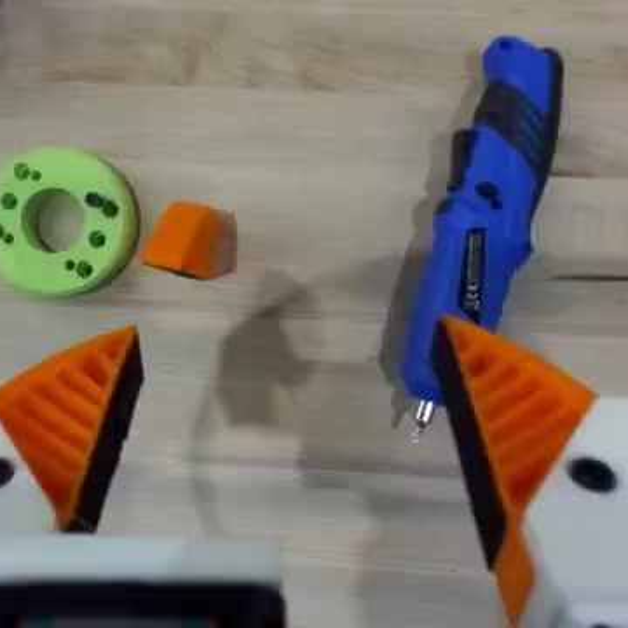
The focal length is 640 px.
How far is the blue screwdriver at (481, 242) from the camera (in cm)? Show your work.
Actual size ~ 5.3 cm
Opposite edges: (434, 231), (529, 254)
Apparent size = sqrt((529 - 434)**2 + (254 - 231)**2) = 98 px
Distance = focal length * actual size / apparent size = 640 * 5.3 / 98 = 34.6 cm
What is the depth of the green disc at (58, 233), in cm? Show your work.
Actual size ~ 8.5 cm
Opposite edges: (58, 149), (58, 293)
Apparent size = 293 - 149 = 144 px
Distance = focal length * actual size / apparent size = 640 * 8.5 / 144 = 37.8 cm
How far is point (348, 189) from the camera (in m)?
0.381
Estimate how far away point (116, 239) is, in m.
0.369
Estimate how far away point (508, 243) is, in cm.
33.7
